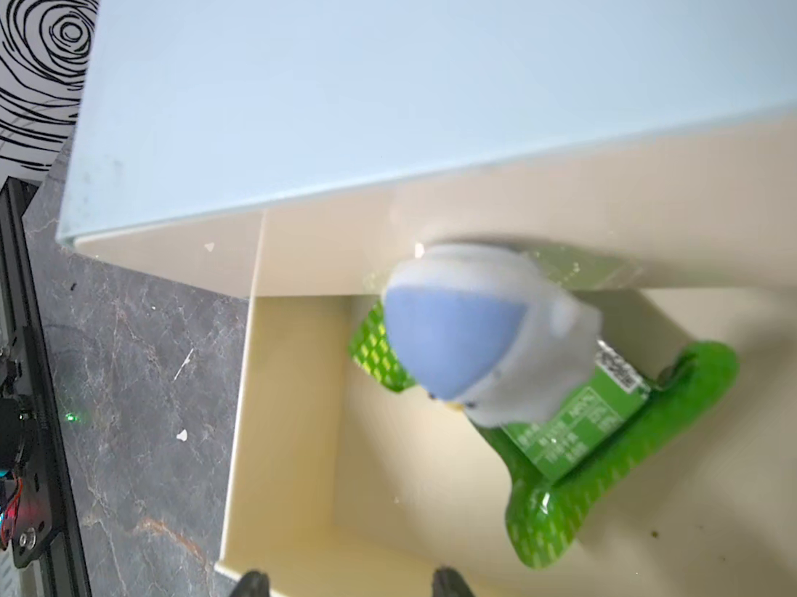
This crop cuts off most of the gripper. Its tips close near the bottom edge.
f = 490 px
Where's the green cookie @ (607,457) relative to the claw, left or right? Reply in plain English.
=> Relative to the gripper, the green cookie @ (607,457) is on the right.
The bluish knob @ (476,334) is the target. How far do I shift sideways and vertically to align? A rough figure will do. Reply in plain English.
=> Lining up the fingers on the bluish knob @ (476,334) means moving them 2 centimetres to the right and 6 centimetres up.
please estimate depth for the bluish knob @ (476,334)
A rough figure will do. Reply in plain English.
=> The photo places the bluish knob @ (476,334) at a depth of 6 centimetres.
